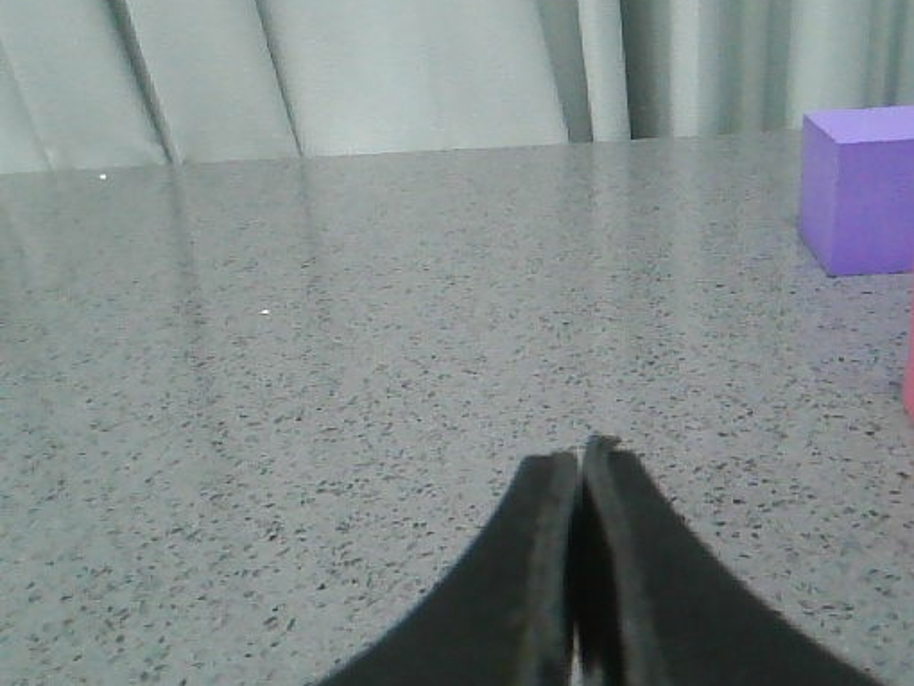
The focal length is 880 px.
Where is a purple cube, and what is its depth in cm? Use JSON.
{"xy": [889, 176], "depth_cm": 36.4}
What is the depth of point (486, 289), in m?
0.397
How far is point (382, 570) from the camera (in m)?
0.230
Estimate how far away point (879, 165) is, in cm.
36.2
